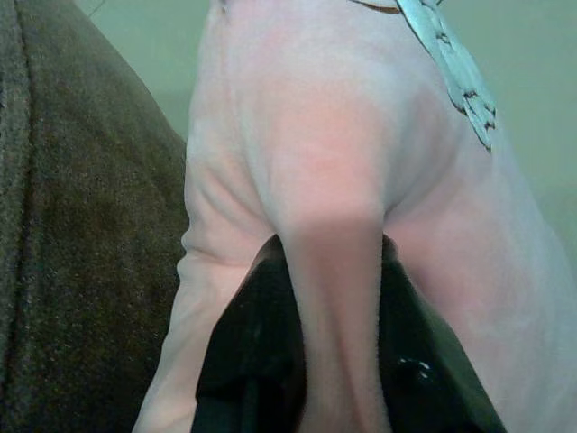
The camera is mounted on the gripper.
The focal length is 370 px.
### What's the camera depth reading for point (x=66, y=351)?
11.9 cm

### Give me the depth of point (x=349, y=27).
9.4 cm

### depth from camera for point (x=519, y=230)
12.2 cm

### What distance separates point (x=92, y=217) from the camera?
14.9 cm

